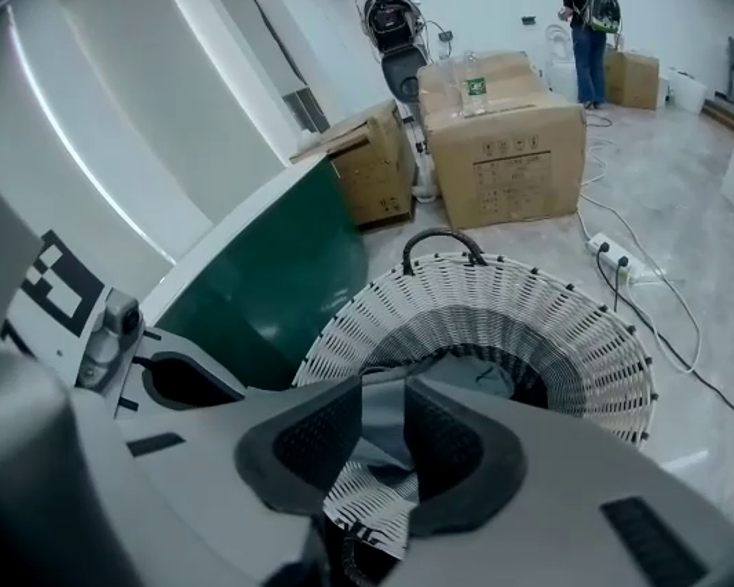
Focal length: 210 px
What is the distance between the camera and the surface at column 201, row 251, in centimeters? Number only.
73
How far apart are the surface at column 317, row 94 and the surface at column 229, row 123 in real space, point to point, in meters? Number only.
1.01
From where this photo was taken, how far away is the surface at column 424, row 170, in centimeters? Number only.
127
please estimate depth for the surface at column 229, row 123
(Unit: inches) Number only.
35
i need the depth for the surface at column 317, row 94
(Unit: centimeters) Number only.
140
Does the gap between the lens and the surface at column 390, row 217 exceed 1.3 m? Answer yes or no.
no
